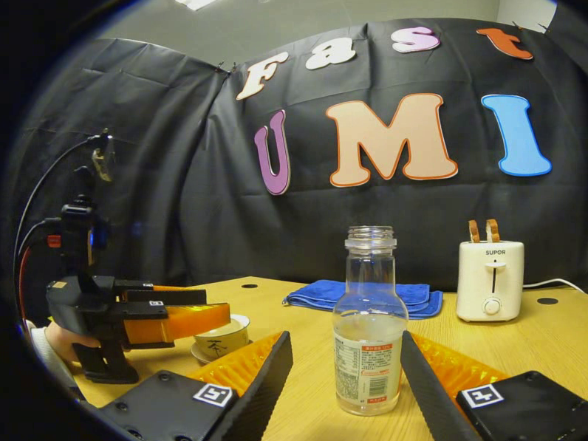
Q: Tell me the distance between the camera and the teacup at [220, 343]. (Unit: centimetres)
A: 24.7 cm.
Q: How far back from the lens is pixel [269, 270], in centimetres?
A: 89.6 cm.
Q: Taking depth into account, what's the distance between the teacup at [220, 343] and pixel [470, 320], in centimetres?
A: 40.8 cm.
Q: What's the camera depth reading for pixel [256, 124], in centimetres?
A: 96.2 cm.
Q: Is pixel [470, 320] further back in the scene than pixel [399, 400]? Answer yes or no.
A: Yes.
Q: When you look at this picture and think about how far things are from the camera, which would you say is nearer, pixel [482, 378] or pixel [335, 125]?
A: Pixel [482, 378].
